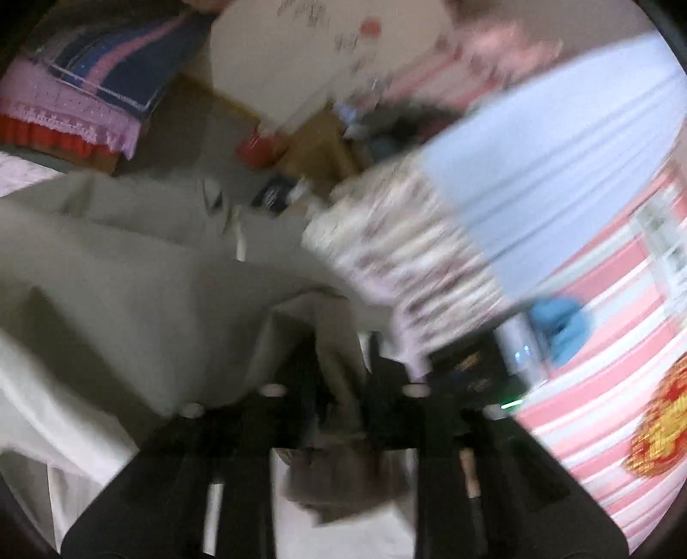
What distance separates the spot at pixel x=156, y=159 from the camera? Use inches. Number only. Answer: 42.0
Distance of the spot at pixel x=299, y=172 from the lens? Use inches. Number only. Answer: 68.3
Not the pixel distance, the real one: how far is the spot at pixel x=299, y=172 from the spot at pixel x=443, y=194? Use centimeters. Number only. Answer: 148.6
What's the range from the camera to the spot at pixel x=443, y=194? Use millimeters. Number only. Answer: 459
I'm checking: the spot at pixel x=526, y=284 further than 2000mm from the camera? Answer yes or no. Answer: no
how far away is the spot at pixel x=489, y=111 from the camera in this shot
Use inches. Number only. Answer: 15.1
